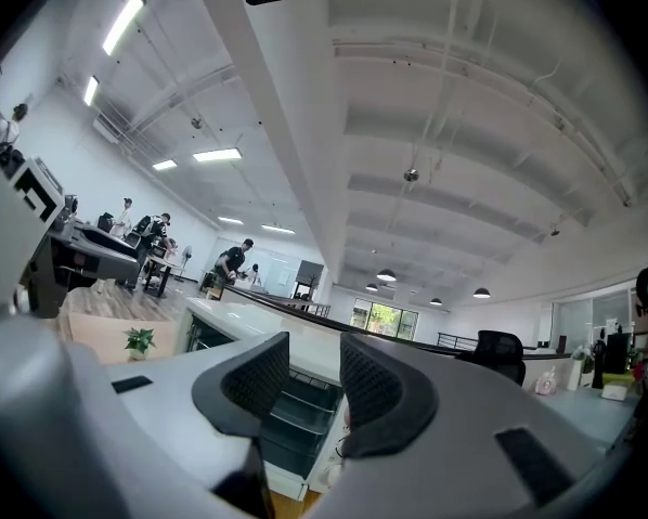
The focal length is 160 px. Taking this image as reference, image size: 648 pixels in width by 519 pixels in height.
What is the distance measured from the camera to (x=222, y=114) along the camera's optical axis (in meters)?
2.000

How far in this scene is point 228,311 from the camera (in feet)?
1.002

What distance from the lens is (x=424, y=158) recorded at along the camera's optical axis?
2.202 m

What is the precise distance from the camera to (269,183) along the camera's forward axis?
12.597 ft

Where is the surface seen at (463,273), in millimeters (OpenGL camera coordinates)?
(4639, -487, -4562)

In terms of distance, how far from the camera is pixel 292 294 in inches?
199.77

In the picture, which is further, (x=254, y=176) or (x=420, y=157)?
(x=254, y=176)

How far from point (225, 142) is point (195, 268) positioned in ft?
14.442

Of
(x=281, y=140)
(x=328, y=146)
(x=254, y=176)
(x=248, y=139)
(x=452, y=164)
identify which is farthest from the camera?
(x=254, y=176)

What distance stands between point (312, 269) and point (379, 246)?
229.6 cm

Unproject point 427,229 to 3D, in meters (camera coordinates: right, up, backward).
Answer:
(2.742, 0.790, -3.921)

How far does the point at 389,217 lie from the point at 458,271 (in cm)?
330.3

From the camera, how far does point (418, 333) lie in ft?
16.451

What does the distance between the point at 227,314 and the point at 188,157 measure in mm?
5293

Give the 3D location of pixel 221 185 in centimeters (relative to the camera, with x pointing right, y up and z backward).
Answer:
(-313.7, 227.1, -425.0)

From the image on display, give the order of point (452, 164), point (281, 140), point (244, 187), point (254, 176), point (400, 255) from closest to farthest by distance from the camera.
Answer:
point (281, 140) → point (452, 164) → point (254, 176) → point (244, 187) → point (400, 255)

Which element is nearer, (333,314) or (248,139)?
(248,139)

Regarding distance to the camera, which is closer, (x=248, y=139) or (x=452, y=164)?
(x=452, y=164)

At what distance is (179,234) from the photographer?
437.3 centimetres

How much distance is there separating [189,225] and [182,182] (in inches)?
60.40

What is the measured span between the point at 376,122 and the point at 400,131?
368 millimetres

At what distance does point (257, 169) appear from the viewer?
3.393 meters

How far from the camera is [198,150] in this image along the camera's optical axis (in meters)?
2.877
